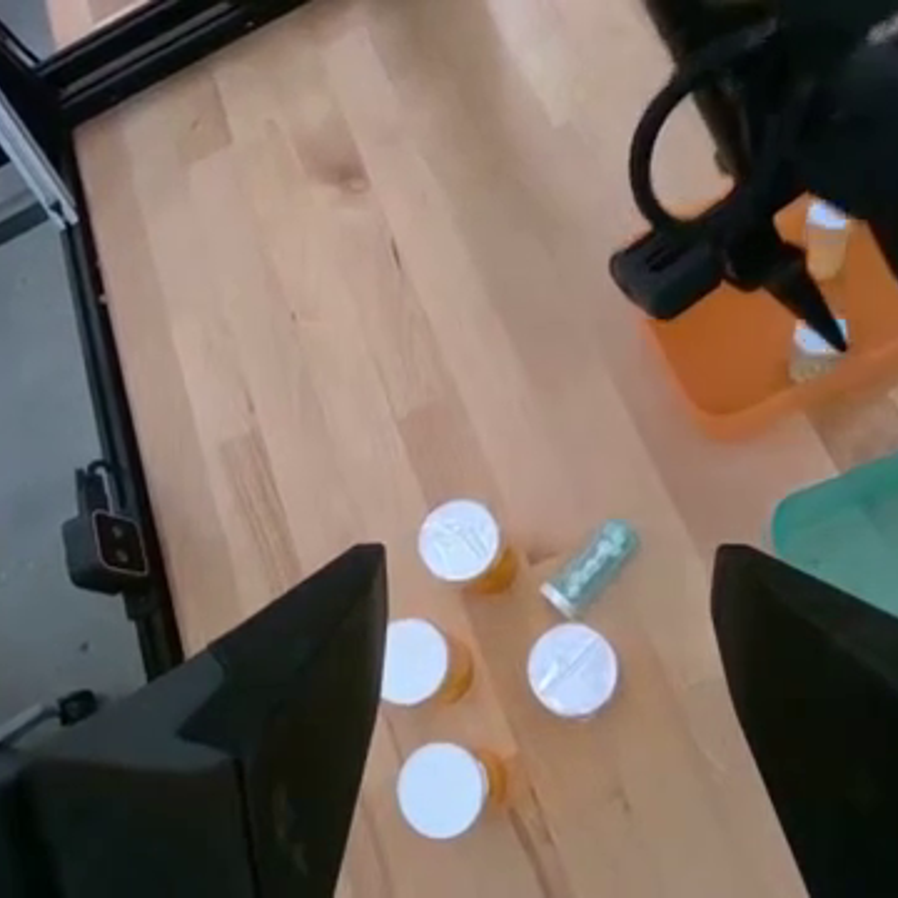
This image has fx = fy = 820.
Operator: What gripper opening do I need for the wide white cap @ column 445, row 786 (cm)?
Robot: 4.4
Operator: The wide white cap @ column 445, row 786 is how far from the camera (cm)?
Robot: 40.5
